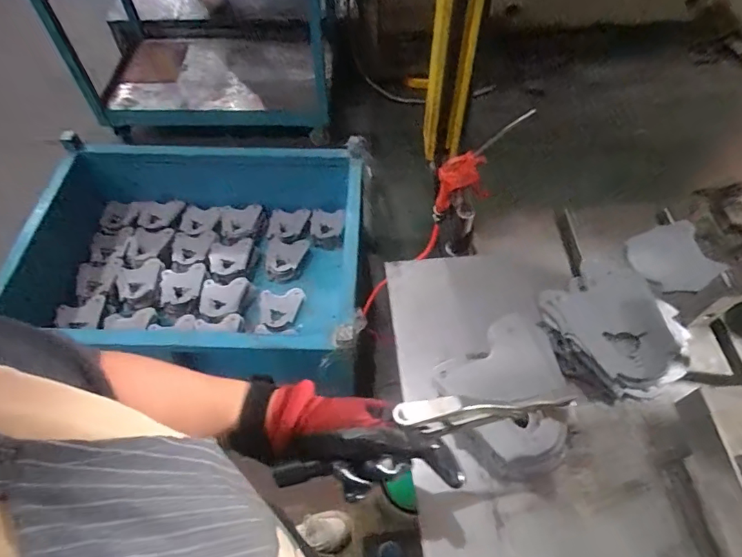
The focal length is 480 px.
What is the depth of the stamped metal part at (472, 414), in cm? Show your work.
Opposite edges: (395, 422), (575, 396)
Physical size ≈ 15.6 cm
Apparent size = sqrt((575 - 395)^2 + (422 - 396)^2) = 182 px
Distance from the camera = focal length * physical size / apparent size = 480 * 15.6 / 182 = 41.1 cm
